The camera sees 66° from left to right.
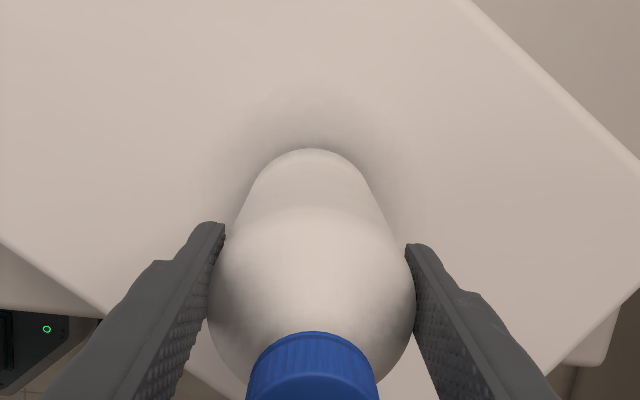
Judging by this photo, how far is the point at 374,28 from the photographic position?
29.0 cm

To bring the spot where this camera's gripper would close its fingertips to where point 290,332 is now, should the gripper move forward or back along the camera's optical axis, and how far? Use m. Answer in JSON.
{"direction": "back", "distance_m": 0.070}

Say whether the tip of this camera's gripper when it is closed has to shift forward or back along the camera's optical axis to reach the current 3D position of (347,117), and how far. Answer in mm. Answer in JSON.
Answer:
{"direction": "forward", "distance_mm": 96}

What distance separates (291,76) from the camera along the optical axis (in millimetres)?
296

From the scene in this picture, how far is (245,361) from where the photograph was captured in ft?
0.509

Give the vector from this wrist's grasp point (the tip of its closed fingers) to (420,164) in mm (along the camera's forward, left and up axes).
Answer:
(104, -66, 47)

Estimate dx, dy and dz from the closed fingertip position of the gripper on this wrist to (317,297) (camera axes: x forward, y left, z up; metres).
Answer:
(-0.061, -0.002, -0.004)

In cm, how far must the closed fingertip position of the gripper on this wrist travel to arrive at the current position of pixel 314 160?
6.6

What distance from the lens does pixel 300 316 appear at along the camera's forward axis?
0.466ft

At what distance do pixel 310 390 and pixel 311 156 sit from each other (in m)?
0.167

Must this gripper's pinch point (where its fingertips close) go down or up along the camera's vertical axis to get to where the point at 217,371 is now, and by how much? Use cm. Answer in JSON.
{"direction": "down", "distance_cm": 9.5}

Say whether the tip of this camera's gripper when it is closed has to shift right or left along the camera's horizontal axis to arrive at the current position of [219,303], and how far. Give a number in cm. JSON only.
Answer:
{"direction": "left", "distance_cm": 3.0}

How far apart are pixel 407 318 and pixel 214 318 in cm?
6.5

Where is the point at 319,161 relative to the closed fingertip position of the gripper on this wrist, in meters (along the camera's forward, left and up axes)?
(0.047, -0.002, 0.045)

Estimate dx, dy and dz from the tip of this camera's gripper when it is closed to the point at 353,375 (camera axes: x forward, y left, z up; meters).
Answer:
(-0.091, -0.010, -0.016)

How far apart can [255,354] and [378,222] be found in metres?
0.065

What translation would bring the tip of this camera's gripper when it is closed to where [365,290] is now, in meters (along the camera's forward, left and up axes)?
(-0.054, -0.017, -0.003)

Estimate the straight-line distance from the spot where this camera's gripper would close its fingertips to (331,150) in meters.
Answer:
0.116

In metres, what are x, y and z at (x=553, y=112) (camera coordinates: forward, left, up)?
(0.304, -0.143, 0.054)

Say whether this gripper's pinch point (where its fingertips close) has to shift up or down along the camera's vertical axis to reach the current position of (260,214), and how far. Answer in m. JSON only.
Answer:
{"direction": "up", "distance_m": 0.020}
